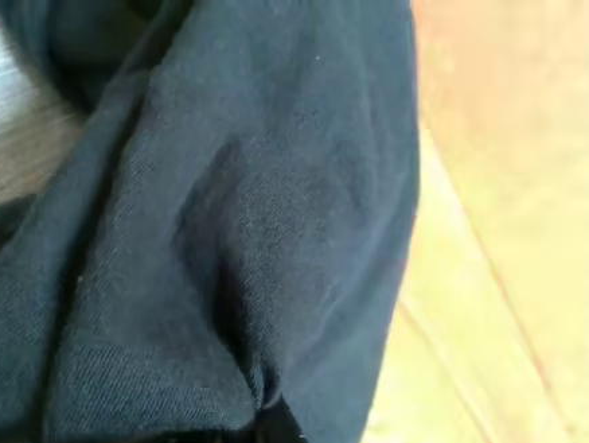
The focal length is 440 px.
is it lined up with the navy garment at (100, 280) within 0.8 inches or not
No

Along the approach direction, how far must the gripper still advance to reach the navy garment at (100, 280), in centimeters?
1.0 centimeters

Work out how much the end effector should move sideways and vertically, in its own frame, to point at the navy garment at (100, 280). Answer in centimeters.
3.0 centimeters to the left, 2.3 centimeters up

